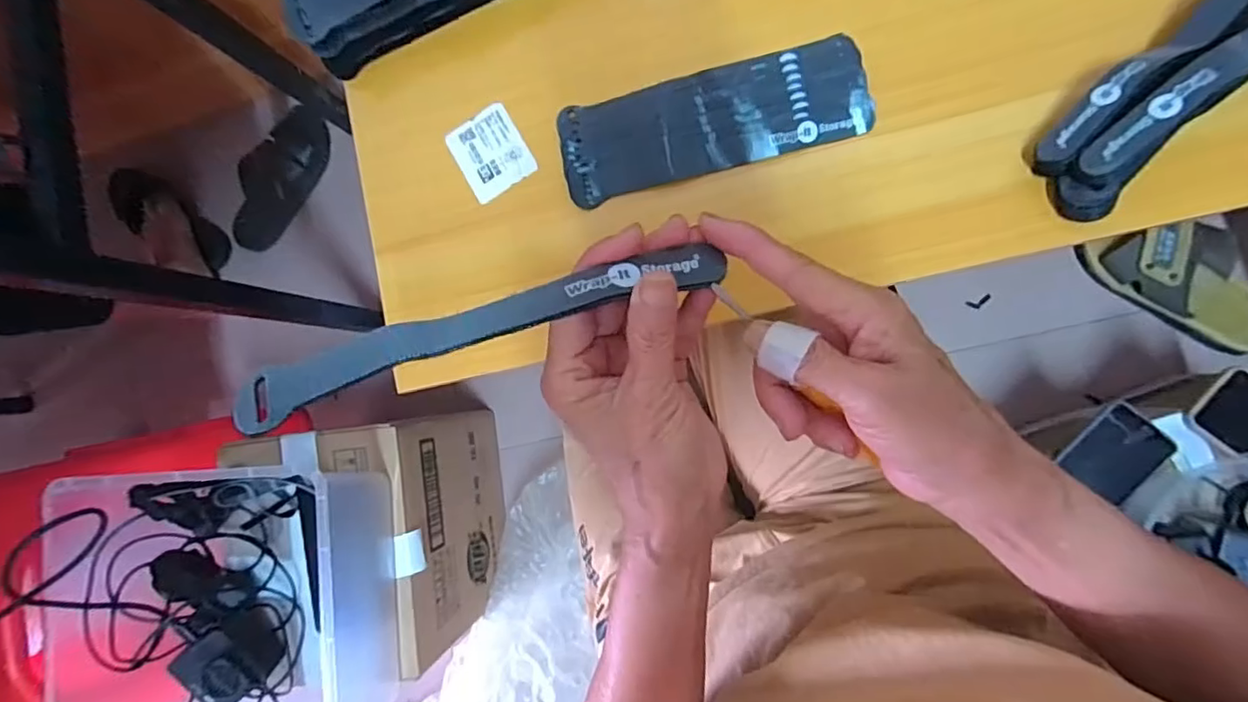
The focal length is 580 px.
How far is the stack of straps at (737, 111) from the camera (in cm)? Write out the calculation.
Edge pixels: (561, 163), (868, 80)
Real size ≈ 20.9 cm
Size in pixels = √((868 - 561)² + (163 - 80)²) = 318 px
Distance from the camera = focal length · real size / size in pixels = 580 · 20.9 / 318 = 38.1 cm
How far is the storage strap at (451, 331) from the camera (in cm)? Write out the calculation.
Edge pixels: (233, 409), (717, 251)
Real size ≈ 19.7 cm
Size in pixels = √((717 - 233)² + (409 - 251)²) = 509 px
Distance from the camera = focal length · real size / size in pixels = 580 · 19.7 / 509 = 22.4 cm
